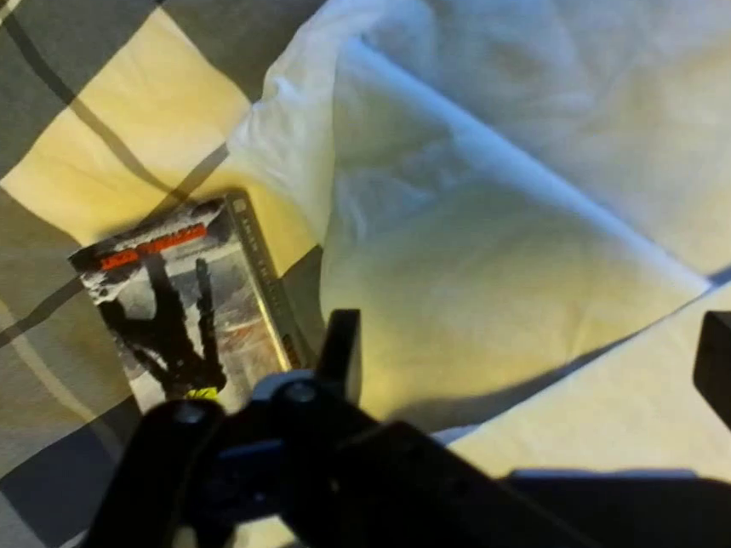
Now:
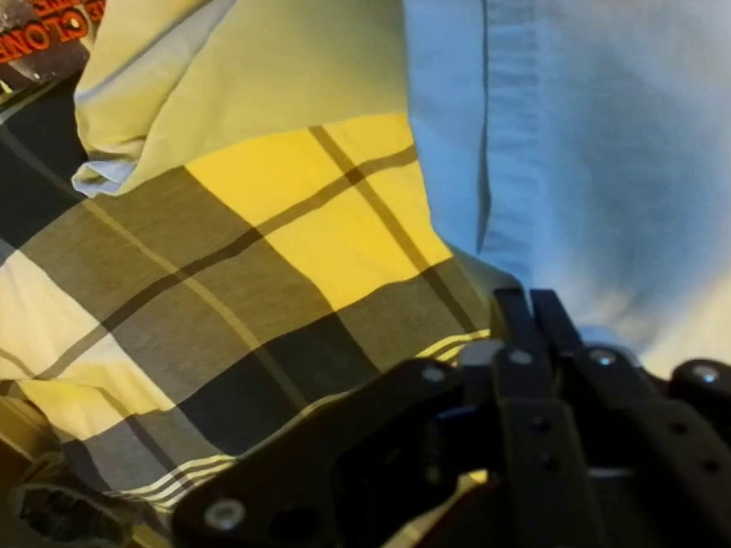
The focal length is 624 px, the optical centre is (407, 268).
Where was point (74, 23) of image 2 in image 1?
hidden
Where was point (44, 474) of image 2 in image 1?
out of view
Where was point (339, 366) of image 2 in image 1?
out of view
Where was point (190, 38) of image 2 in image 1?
hidden
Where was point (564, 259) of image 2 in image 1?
out of view
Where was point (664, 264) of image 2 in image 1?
out of view
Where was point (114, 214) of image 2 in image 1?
out of view
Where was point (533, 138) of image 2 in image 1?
out of view
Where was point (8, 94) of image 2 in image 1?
hidden
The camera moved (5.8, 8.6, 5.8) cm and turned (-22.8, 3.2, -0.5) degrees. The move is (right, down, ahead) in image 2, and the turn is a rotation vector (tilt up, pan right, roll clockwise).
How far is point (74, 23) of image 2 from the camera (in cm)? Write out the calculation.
Same point in image 1: hidden, so can't triangulate
Estimated depth ≈ 33.1 cm
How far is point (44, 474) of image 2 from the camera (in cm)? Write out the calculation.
Same point in image 1: out of view, so can't triangulate
Estimated depth ≈ 135.0 cm
